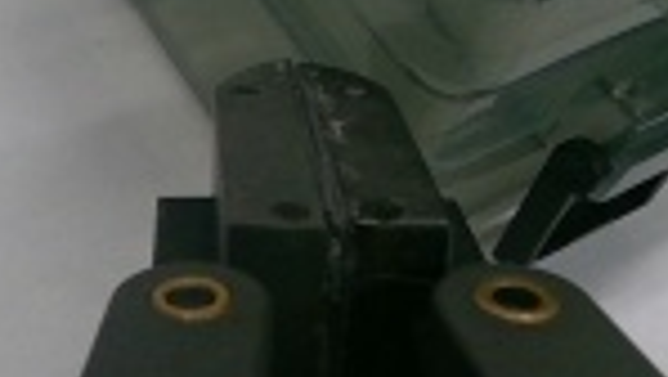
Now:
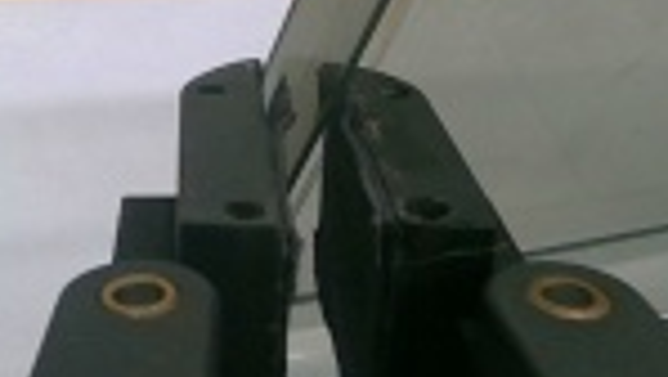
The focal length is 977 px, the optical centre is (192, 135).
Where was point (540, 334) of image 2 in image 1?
on the gripper
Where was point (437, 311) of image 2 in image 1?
on the gripper
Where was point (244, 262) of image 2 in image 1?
on the gripper
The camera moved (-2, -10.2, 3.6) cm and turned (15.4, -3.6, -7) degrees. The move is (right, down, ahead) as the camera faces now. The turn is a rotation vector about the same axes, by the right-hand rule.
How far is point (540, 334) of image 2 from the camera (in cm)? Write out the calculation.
In image 1: it moves with the camera, so can't triangulate
Estimated depth ≈ 6.5 cm
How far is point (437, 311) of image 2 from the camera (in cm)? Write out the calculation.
In image 1: it moves with the camera, so can't triangulate
Estimated depth ≈ 7.6 cm
